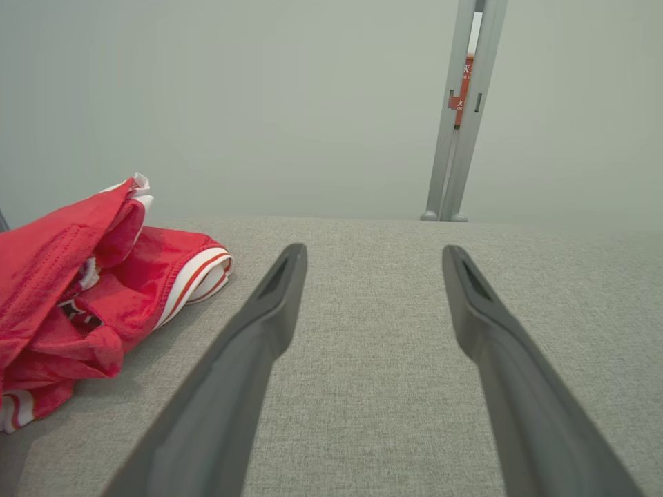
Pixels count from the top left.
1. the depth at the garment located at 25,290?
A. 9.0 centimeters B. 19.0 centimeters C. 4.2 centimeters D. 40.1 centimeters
B
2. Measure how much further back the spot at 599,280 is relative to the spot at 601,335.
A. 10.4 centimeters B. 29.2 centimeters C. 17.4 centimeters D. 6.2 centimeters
D
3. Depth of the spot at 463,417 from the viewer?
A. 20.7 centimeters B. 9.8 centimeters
A
